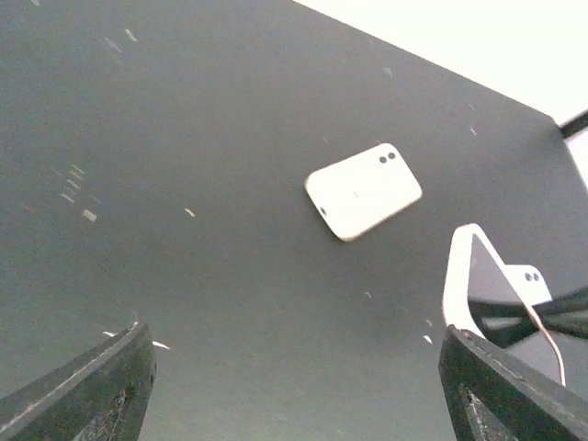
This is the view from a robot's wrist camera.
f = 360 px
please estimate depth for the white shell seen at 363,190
39.7 cm

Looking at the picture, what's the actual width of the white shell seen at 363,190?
8.1 cm

